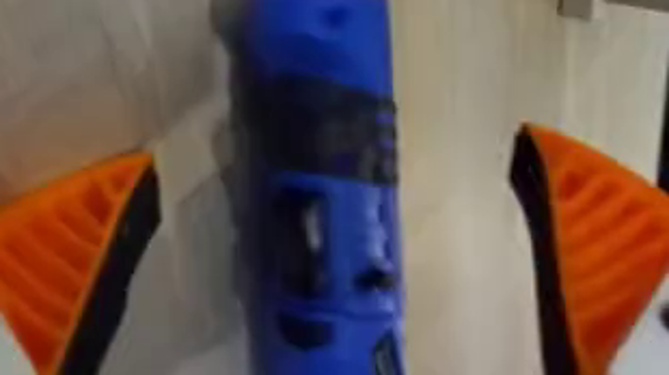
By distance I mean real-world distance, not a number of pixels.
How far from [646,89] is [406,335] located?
0.233 meters

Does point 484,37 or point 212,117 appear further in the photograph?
point 484,37

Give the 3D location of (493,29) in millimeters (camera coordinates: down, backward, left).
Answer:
(-64, -318, -64)

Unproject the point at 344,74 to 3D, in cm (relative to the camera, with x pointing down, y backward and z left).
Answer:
(-2.8, -19.6, -0.2)

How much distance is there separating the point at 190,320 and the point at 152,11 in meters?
0.097

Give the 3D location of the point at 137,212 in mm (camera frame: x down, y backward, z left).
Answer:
(6, -195, 49)

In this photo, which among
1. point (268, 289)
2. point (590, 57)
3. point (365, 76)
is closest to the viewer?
point (365, 76)

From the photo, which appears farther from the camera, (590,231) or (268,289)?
(268,289)

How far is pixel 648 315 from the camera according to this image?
156 mm

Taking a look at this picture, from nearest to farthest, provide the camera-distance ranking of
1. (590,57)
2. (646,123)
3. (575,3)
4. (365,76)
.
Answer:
(365,76) → (575,3) → (590,57) → (646,123)

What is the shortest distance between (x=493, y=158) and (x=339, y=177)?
0.163 m

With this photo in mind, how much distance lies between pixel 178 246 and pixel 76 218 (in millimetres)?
54

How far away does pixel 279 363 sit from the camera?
23.8 cm

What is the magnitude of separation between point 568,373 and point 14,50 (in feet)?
0.433

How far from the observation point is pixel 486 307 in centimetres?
40.0

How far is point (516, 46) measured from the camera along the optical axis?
1.111 ft

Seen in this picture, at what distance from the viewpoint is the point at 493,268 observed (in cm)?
39.2

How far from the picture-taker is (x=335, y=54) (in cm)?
19.3

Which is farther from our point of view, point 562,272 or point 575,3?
point 575,3

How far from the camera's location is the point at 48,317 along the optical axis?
156 mm

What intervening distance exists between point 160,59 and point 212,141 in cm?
3.3

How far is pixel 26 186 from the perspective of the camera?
18.2 centimetres

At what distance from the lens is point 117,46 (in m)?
0.187
